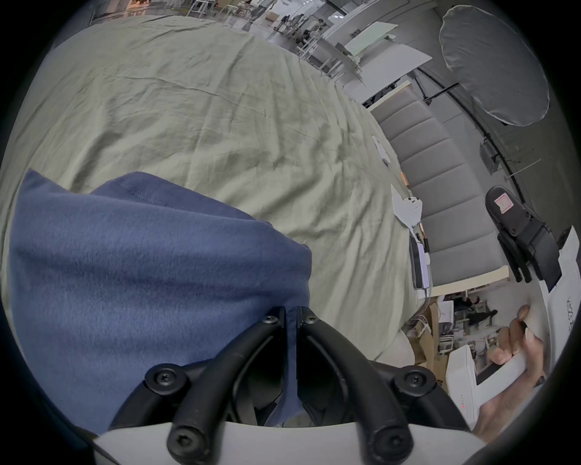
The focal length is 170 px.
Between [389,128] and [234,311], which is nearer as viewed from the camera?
[234,311]

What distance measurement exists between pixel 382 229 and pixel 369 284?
0.148 m

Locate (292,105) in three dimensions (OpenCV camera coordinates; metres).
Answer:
(0.003, -0.246, 0.274)

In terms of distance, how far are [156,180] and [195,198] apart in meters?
0.035

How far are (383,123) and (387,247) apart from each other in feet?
3.037

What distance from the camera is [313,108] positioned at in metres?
0.330

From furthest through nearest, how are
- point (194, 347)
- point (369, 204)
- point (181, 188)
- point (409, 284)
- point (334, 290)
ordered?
point (409, 284) → point (369, 204) → point (334, 290) → point (181, 188) → point (194, 347)

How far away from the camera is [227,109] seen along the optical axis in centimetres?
17.4

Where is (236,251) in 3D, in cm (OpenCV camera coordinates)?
(-3.6, 1.2, 10.9)

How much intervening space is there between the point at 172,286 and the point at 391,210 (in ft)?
1.562

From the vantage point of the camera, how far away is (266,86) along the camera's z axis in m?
0.249

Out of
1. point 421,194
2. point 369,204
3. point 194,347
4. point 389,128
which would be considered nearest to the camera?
point 194,347

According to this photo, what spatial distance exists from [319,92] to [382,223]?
0.435 meters

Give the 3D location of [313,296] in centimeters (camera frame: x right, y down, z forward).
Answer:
(2.3, 6.4, 16.8)

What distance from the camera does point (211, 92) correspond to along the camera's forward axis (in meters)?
0.165

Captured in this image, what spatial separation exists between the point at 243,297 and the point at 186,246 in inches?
2.01

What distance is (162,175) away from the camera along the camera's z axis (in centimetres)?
11.2

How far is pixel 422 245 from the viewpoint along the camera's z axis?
51.2 centimetres

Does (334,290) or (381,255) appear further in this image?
(381,255)

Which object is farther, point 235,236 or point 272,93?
point 272,93

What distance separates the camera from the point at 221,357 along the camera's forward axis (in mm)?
56

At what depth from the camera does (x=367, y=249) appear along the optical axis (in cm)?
26.2

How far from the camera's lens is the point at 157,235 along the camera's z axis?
8.3 cm
